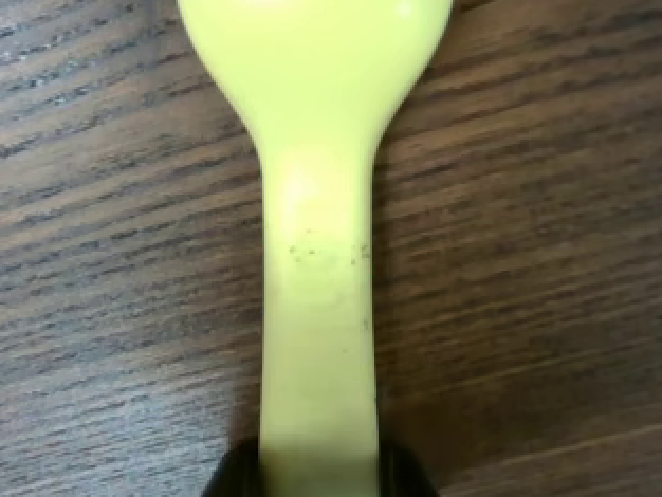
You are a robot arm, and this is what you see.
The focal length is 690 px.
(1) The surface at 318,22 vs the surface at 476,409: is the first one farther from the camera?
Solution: No
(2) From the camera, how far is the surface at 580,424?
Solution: 94 mm
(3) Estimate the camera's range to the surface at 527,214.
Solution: 83 mm
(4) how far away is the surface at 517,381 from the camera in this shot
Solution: 92 mm
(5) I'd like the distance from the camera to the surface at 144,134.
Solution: 78 mm
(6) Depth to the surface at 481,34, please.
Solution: 74 mm
